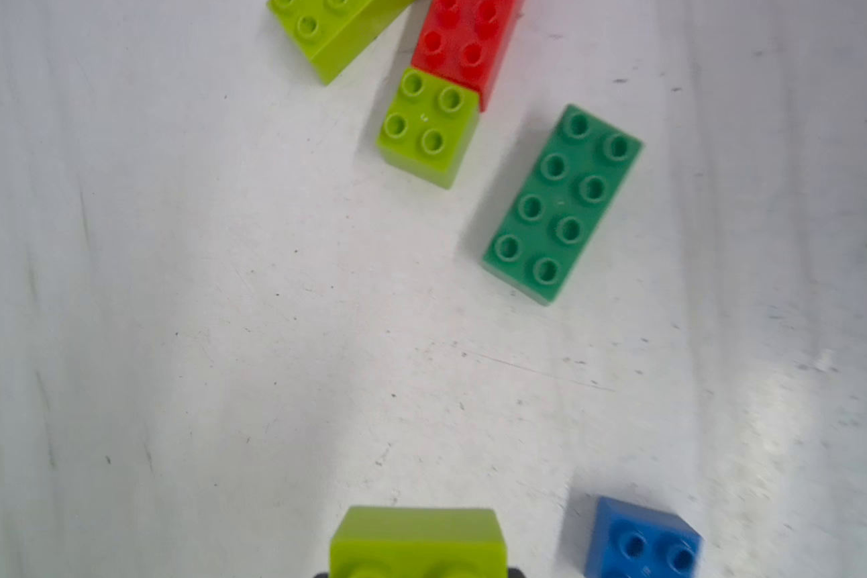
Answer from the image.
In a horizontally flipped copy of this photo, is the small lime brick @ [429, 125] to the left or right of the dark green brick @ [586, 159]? right
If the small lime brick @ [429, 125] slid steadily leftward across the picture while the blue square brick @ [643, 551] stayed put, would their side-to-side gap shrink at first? no
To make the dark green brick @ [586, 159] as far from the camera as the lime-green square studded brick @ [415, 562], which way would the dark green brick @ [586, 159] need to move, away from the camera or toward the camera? toward the camera
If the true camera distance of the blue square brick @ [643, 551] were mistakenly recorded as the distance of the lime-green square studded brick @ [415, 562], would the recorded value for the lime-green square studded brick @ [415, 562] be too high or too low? too high
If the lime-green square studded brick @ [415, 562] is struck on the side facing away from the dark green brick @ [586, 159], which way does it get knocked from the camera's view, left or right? right
